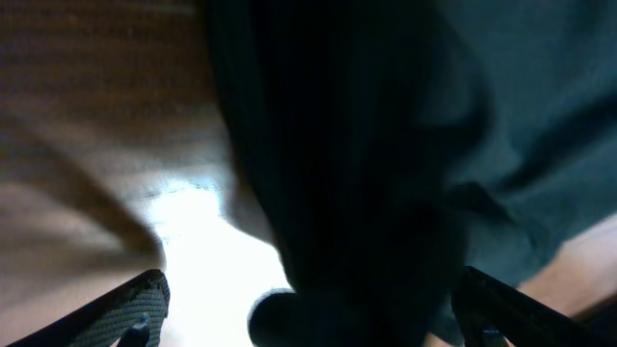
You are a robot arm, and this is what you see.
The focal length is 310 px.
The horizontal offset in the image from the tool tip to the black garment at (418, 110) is 1.6 inches right.
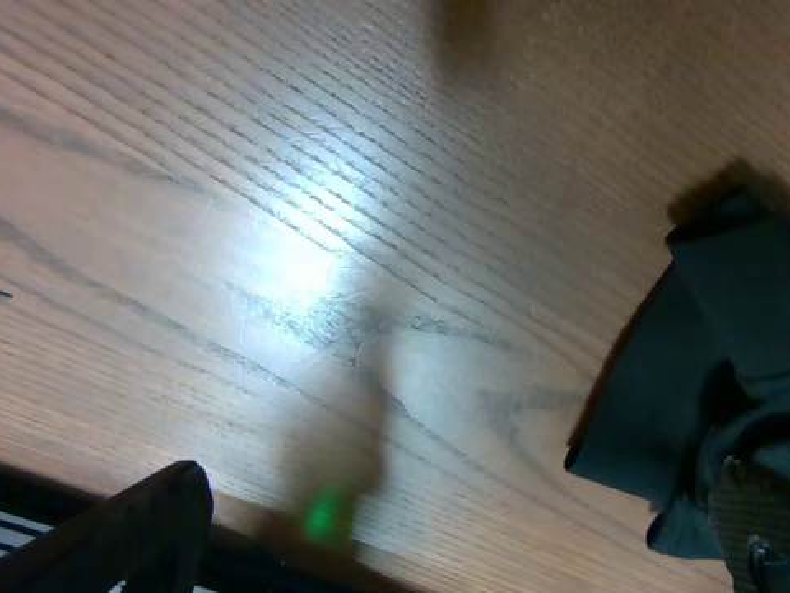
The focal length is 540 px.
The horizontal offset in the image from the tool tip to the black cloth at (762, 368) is 4.5 inches right.
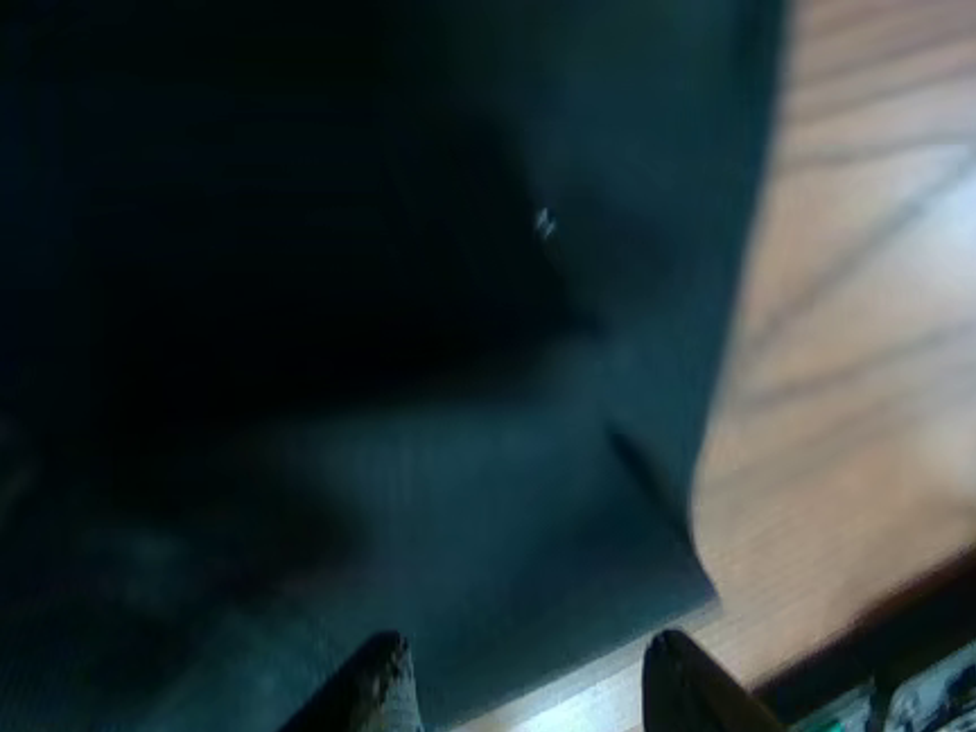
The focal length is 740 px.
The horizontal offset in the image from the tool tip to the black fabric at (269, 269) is 1.7 inches left.
